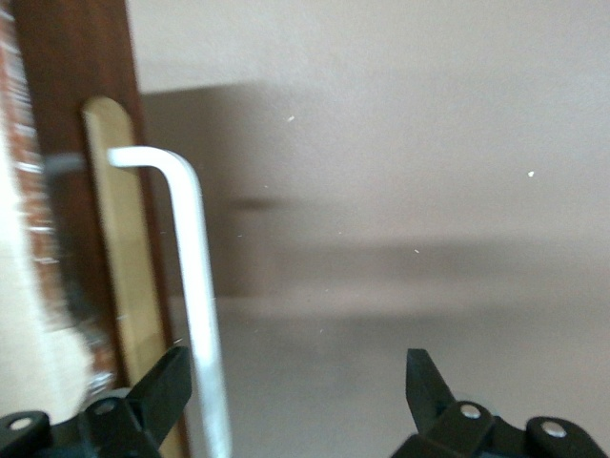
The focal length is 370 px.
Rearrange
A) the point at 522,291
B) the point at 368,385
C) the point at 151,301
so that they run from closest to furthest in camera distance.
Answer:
the point at 151,301 < the point at 522,291 < the point at 368,385

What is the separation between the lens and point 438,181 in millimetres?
286

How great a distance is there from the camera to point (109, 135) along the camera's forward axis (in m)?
0.168

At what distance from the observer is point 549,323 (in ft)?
0.973

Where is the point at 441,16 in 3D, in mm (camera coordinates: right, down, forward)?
(97, -157, 265)

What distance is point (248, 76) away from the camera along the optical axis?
0.286m

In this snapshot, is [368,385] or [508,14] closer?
[508,14]

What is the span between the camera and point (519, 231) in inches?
11.27

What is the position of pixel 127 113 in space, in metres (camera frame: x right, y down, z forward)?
(-0.090, -0.060, 0.183)

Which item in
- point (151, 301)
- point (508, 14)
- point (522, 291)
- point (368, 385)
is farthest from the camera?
point (368, 385)

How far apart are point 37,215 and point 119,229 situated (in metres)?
0.036

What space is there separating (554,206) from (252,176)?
23.6 cm

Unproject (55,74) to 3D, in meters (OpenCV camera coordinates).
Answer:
(-0.101, -0.064, 0.147)

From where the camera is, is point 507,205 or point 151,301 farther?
point 507,205

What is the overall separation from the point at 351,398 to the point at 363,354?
0.044 meters

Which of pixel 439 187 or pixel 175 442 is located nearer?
pixel 175 442

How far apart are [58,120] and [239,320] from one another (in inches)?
8.57

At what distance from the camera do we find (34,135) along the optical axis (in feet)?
0.447

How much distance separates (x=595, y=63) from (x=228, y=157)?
0.278m

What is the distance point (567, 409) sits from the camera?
30.8 cm

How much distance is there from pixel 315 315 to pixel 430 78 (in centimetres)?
20.7

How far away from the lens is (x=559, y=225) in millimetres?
283

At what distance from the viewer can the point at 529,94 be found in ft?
0.881
